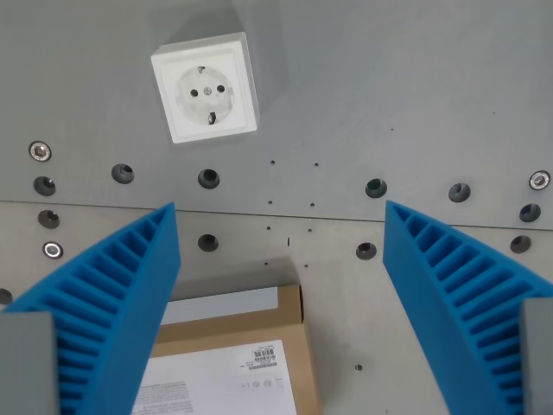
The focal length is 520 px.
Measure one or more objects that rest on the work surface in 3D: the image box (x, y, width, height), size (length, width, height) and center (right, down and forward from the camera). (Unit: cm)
white power socket: [151, 33, 108, 111], [6.3, 6.2, 5.0], [-4.7, -8.8, 37.4] cm

